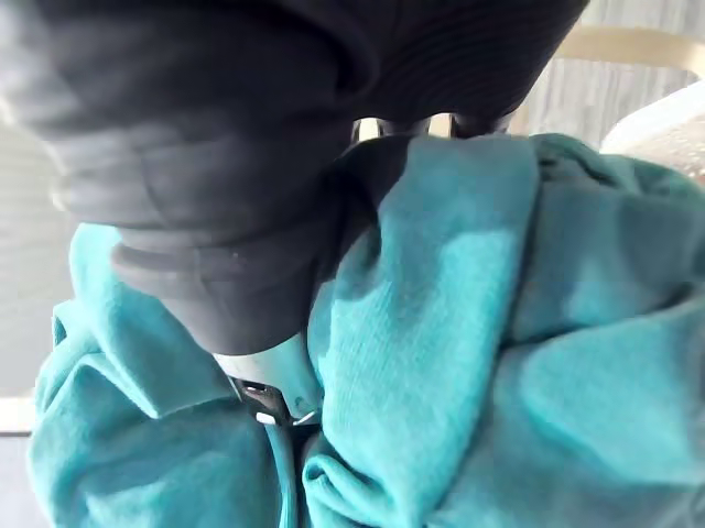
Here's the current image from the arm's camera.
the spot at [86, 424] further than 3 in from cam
yes
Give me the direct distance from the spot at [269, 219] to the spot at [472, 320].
1.7 in
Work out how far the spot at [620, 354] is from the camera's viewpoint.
2.5 in
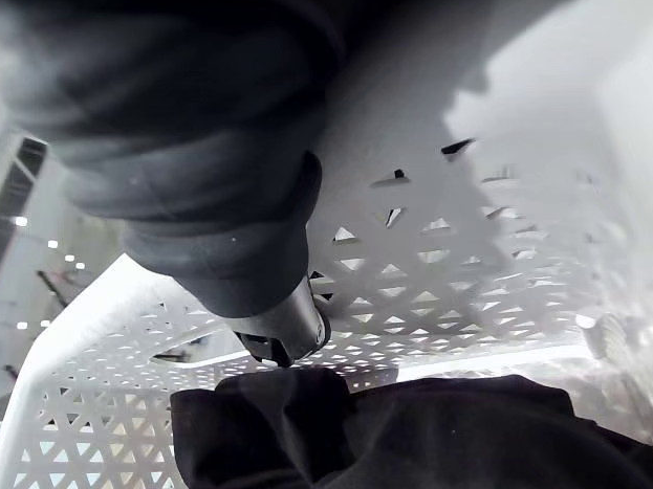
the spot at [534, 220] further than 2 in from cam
yes
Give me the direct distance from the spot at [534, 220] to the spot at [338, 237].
1.9 in
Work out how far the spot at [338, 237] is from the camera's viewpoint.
3.3 in
